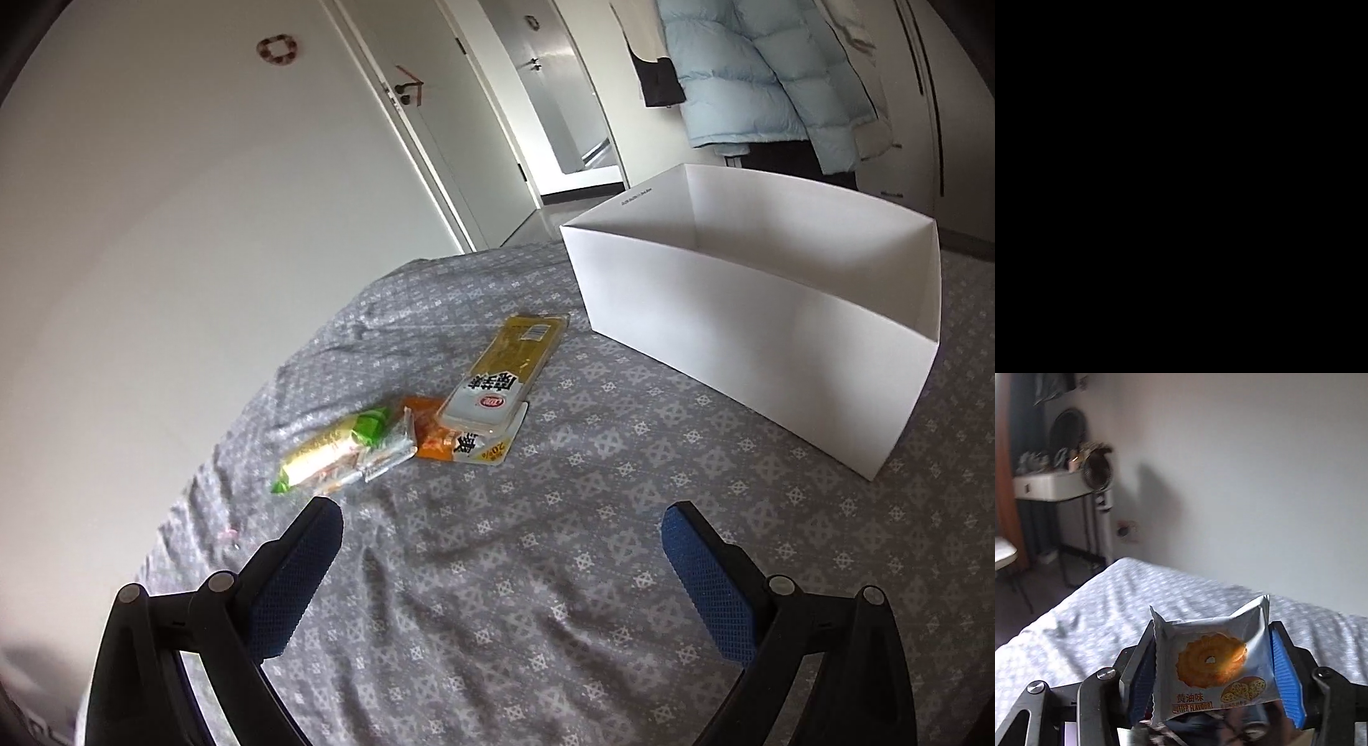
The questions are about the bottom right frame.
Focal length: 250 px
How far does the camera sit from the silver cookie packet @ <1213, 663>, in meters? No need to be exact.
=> 0.10 m.
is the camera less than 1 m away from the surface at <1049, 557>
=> No.
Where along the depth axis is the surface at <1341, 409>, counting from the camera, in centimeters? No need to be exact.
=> 72 cm.
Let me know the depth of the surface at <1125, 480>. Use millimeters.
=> 1356 mm.
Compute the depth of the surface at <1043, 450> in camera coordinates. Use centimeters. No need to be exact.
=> 149 cm.
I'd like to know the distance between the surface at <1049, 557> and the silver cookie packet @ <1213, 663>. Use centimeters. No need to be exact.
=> 189 cm.
